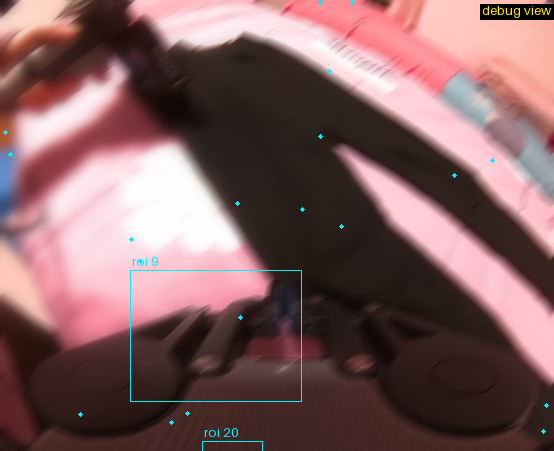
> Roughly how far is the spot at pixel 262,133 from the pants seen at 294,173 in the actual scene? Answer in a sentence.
The spot at pixel 262,133 and the pants seen at 294,173 are 6.0 cm apart.
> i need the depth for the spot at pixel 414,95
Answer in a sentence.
Looking through the camera, the spot at pixel 414,95 is about 39.0 cm away.
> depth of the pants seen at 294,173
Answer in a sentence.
The camera depth at the pants seen at 294,173 is 21.9 cm.
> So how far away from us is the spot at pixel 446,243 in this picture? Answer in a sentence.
From the lens, the spot at pixel 446,243 is about 22.5 cm away.
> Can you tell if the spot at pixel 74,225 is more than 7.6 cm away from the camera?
Yes.
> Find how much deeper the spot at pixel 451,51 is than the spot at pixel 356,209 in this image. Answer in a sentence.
The spot at pixel 451,51 sits deeper in the scene than the spot at pixel 356,209, by 71.3 cm.
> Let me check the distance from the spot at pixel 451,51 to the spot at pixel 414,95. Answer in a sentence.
Between the spot at pixel 451,51 and the spot at pixel 414,95, the distance is 109.1 cm.
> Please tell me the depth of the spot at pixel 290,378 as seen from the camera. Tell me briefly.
The depth of the spot at pixel 290,378 is 5.2 cm.
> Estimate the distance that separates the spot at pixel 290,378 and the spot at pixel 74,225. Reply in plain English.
Straight-line distance, the spot at pixel 290,378 to the spot at pixel 74,225: 20.8 cm.
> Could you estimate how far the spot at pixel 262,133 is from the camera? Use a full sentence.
The distance from the camera to the spot at pixel 262,133 comes out to 24.3 cm.
